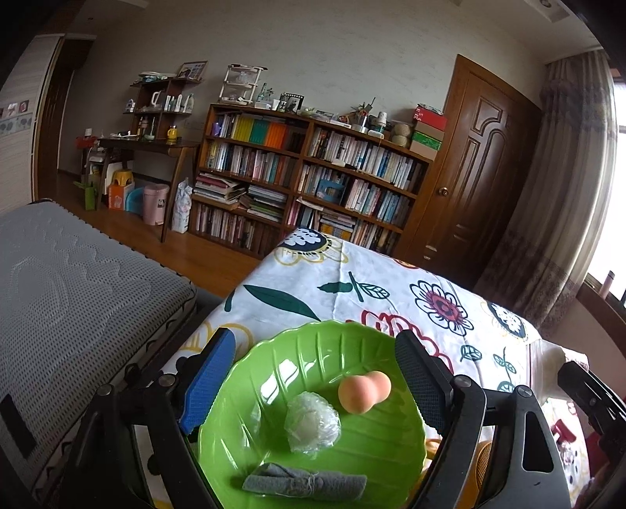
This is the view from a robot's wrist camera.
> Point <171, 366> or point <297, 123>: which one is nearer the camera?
Point <171, 366> is in front.
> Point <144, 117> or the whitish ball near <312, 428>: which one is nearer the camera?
The whitish ball near <312, 428> is in front.
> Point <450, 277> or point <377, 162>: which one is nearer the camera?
Point <377, 162> is in front.
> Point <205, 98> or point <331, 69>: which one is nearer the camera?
Point <331, 69> is in front.
